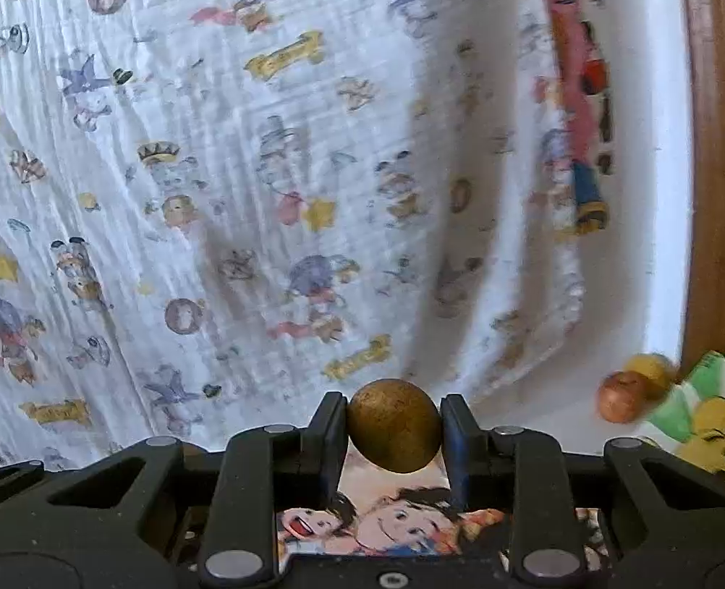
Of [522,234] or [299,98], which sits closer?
[299,98]

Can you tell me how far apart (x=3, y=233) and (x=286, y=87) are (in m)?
0.290

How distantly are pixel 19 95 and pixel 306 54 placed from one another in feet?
0.862

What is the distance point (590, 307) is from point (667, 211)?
0.167 metres

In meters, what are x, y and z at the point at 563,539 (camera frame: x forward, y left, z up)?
(0.060, -0.025, -0.031)

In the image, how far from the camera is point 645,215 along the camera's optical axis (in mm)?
644

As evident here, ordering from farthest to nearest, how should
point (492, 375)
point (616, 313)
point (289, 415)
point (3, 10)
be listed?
point (616, 313) > point (492, 375) > point (289, 415) > point (3, 10)

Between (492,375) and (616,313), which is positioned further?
(616,313)

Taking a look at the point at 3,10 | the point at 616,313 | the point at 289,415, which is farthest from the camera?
the point at 616,313

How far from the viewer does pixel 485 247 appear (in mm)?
563

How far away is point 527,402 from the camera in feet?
2.173

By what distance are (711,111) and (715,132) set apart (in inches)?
1.00

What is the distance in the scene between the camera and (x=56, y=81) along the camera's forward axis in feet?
1.286

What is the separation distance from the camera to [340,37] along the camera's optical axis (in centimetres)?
44.5

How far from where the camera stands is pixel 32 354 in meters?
0.445

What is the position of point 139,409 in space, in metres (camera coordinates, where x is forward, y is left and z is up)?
(0.487, 0.217, -0.112)

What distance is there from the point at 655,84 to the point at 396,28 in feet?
1.225

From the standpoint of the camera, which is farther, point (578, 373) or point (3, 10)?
point (578, 373)

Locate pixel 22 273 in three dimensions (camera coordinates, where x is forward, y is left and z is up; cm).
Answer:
(42.4, 31.0, 1.6)

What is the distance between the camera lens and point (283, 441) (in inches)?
3.93

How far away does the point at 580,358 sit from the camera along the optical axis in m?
0.672

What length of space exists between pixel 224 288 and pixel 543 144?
0.357 metres

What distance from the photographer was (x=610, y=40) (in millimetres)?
555
